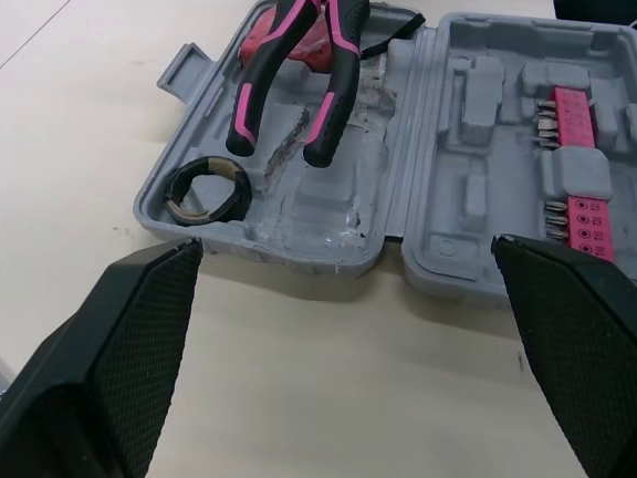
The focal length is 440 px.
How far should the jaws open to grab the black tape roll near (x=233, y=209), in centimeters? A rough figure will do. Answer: Roughly 4 centimeters.
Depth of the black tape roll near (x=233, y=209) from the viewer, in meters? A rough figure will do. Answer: Roughly 0.22 meters.
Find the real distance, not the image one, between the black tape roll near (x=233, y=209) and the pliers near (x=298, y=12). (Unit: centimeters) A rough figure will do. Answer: Roughly 11 centimeters.
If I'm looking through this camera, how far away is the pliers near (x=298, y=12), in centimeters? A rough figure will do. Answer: Roughly 22 centimeters.
